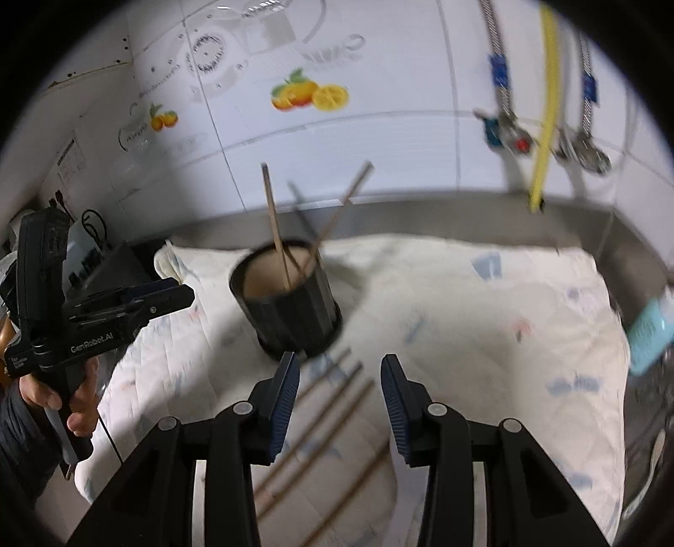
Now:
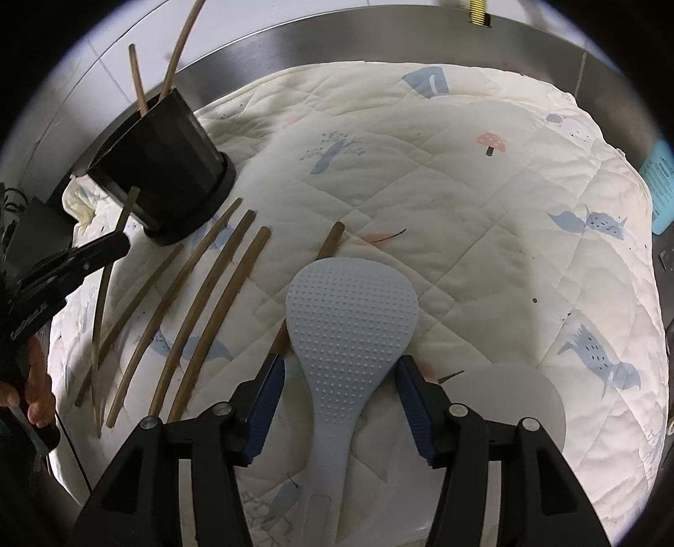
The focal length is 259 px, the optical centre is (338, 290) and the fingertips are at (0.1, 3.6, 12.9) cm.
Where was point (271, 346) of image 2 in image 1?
[372, 456]
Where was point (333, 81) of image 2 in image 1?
[421, 259]
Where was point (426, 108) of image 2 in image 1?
[483, 294]
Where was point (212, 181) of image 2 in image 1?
[328, 326]
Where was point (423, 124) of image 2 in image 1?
[479, 311]
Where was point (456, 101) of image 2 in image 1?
[505, 285]
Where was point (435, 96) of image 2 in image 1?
[491, 281]
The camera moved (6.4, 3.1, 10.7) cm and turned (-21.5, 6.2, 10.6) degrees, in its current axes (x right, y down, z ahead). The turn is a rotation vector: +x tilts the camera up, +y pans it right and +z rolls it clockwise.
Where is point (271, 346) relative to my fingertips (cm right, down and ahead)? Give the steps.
Same point in image 1: (372, 456)
Lens distortion: too large to triangulate
Depth by eye ≈ 13.9 cm
Right of the camera ≈ -3.8 cm
Down from the camera ≈ 3.2 cm
From the fingertips = (right, down, depth) - fingertips = (-3.8, 3.2, 13.9) - (0.1, 3.6, 12.9) = (-3.9, -0.4, 1.0) cm
Would the fingertips close on that exact spot? maybe
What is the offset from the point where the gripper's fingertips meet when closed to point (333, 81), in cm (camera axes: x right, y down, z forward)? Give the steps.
Same point in image 1: (421, 259)
Lens distortion: too large to triangulate
Depth by eye ≈ 20.2 cm
Right of the camera ≈ -0.5 cm
Down from the camera ≈ -21.5 cm
From the fingertips = (right, down, depth) - fingertips = (-0.5, -21.5, 20.2) - (0.1, 3.6, 12.9) = (-0.6, -25.1, 7.3) cm
Would the fingertips close on that exact spot? no
